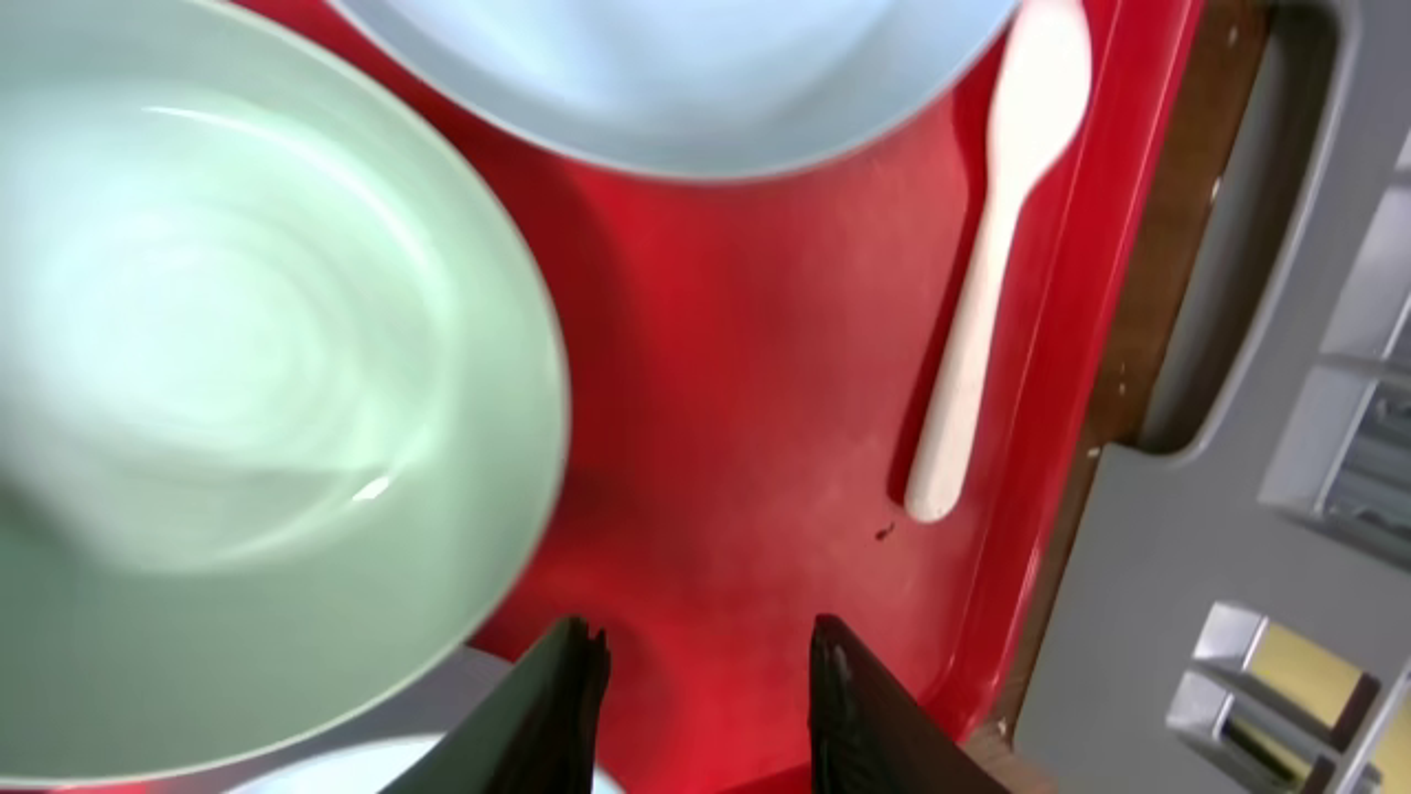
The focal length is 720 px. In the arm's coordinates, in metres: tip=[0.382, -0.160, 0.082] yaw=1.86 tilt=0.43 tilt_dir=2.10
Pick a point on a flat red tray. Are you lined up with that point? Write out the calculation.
Flat red tray: at (750, 442)
Where the gripper would land: (554, 420)
Gap right in the picture ≈ 0.053 m
Gap up in the picture ≈ -0.015 m
Picture right, in the arm's axes = (cos(yaw), sin(yaw)) = (cos(1.86), sin(1.86)) = (-0.285, 0.958)
Picture up, in the arm's axes = (-sin(yaw), cos(yaw)) = (-0.958, -0.285)
Move = gap right × picture right + gap up × picture up = 0.053 × (-0.285, 0.958) + (-0.015) × (-0.958, -0.285) = (-0.001, 0.055) m
Target = tip + move = (0.382, -0.160) + (-0.001, 0.055) = (0.381, -0.105) m
Distance to move = √((-0.001)² + 0.055²) = 0.055 m
Lined up (within 0.02 m)? 0.055 ≥ 0.02, so no
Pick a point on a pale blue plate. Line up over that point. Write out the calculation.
Pale blue plate: at (662, 78)
Where the gripper would land: (554, 420)
Gap right in the picture ≈ 0.026 m
Gap up in the picture ≈ 0.076 m
Picture right, in the arm's axes = (cos(yaw), sin(yaw)) = (cos(1.86), sin(1.86)) = (-0.285, 0.958)
Picture up, in the arm's axes = (-sin(yaw), cos(yaw)) = (-0.958, -0.285)
Move = gap right × picture right + gap up × picture up = 0.026 × (-0.285, 0.958) + 0.076 × (-0.958, -0.285) = (-0.080, 0.003) m
Target = tip + move = (0.382, -0.160) + (-0.080, 0.003) = (0.302, -0.157) m
Distance to move = √((-0.080)² + 0.003²) = 0.080 m
Lined up already (within 0.02 m)? 0.080 ≥ 0.02, so no
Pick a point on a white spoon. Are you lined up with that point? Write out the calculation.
White spoon: at (993, 243)
Where the gripper would land: (554, 420)
Gap right in the picture ≈ 0.125 m
Gap up in the picture ≈ 0.036 m
Picture right, in the arm's axes = (cos(yaw), sin(yaw)) = (cos(1.86), sin(1.86)) = (-0.285, 0.958)
Picture up, in the arm's axes = (-sin(yaw), cos(yaw)) = (-0.958, -0.285)
Move = gap right × picture right + gap up × picture up = 0.125 × (-0.285, 0.958) + 0.036 × (-0.958, -0.285) = (-0.070, 0.109) m
Target = tip + move = (0.382, -0.160) + (-0.070, 0.109) = (0.312, -0.051) m
Distance to move = √((-0.070)² + 0.109²) = 0.130 m
Lined up (within 0.02 m)? 0.130 ≥ 0.02, so no
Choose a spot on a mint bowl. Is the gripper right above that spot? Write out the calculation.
Mint bowl: at (221, 376)
Where the gripper would land: (554, 420)
Gap right in the picture ≈ -0.065 m
Gap up in the picture ≈ 0.020 m
Picture right, in the arm's axes = (cos(yaw), sin(yaw)) = (cos(1.86), sin(1.86)) = (-0.285, 0.958)
Picture up, in the arm's axes = (-sin(yaw), cos(yaw)) = (-0.958, -0.285)
Move = gap right × picture right + gap up × picture up = -0.065 × (-0.285, 0.958) + 0.020 × (-0.958, -0.285) = (-0.001, -0.068) m
Target = tip + move = (0.382, -0.160) + (-0.001, -0.068) = (0.381, -0.228) m
Distance to move = √((-0.001)² + (-0.068)²) = 0.068 m
Lined up (within 0.02 m)? 0.068 ≥ 0.02, so no
